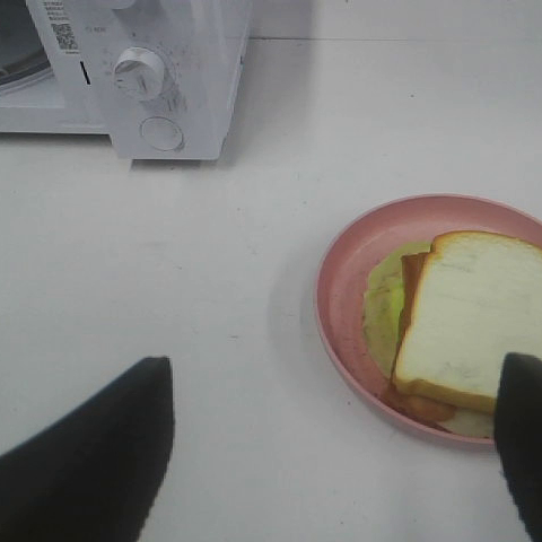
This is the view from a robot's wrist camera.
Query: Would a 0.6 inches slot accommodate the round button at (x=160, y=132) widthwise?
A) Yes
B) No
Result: B
